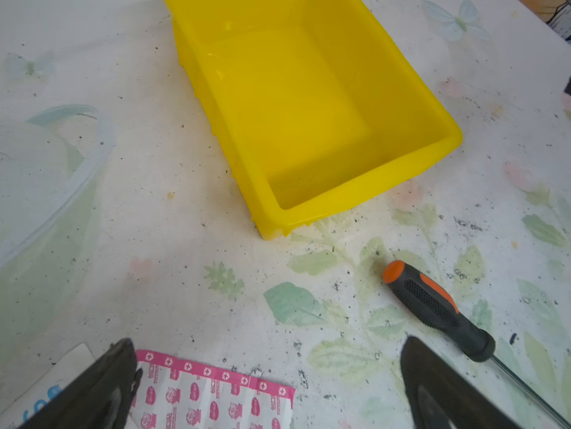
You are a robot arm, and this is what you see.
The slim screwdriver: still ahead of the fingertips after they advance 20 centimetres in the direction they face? no
